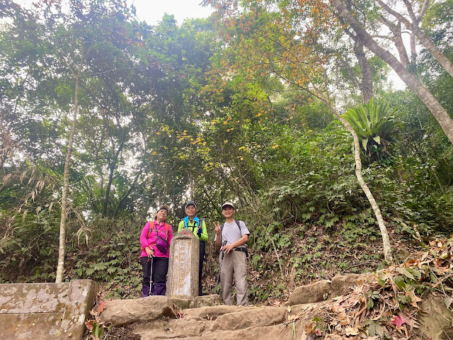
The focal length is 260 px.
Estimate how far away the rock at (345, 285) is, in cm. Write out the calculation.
Edges: (331, 283), (357, 283)
True size ~ 27.2 cm
Size in the image = 357 - 331 = 26 px
Depth = focal length * true size / size in the image = 260 * 27.2 / 26 = 272.0 cm
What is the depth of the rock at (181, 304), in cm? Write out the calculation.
Edges: (169, 299), (191, 300)
True size ~ 32.9 cm
Size in the image = sqrt((191 - 169)**2 + (300 - 299)**2) = 22 px
Depth = focal length * true size / size in the image = 260 * 32.9 / 22 = 388.8 cm
